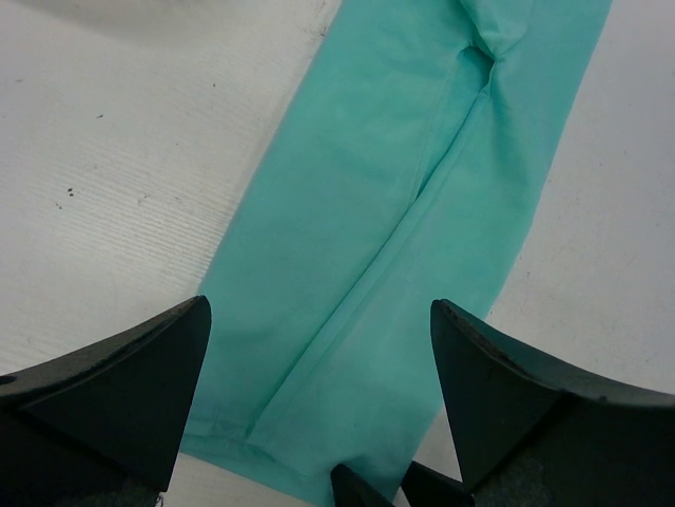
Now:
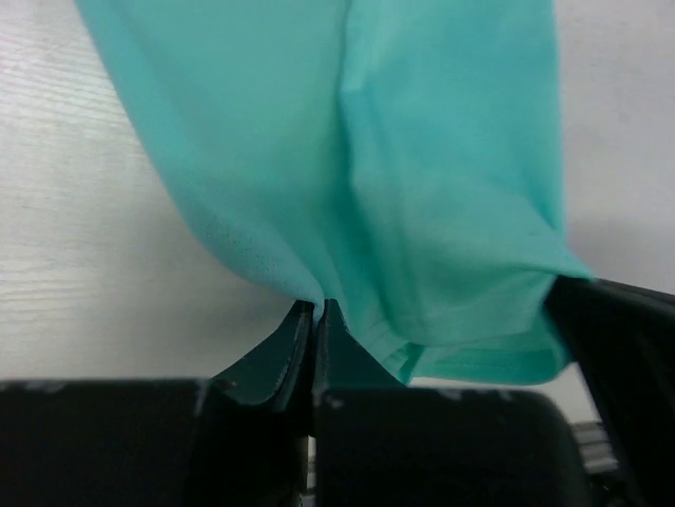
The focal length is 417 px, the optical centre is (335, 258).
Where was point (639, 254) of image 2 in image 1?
out of view
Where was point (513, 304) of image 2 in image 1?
out of view
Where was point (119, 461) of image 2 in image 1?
on the gripper
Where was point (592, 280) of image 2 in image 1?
moved
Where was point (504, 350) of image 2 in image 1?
out of view
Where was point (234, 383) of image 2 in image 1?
on the gripper
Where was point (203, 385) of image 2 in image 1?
on the gripper
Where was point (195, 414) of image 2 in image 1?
on the gripper
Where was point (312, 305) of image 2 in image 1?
on the gripper
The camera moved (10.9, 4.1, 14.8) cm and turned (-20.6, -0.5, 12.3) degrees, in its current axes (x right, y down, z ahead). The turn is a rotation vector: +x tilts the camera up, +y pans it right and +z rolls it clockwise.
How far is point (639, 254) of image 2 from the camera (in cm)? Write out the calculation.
In image 1: out of view, so can't triangulate
Depth ≈ 30.0 cm
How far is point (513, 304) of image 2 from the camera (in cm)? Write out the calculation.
In image 1: out of view, so can't triangulate
Depth ≈ 17.1 cm
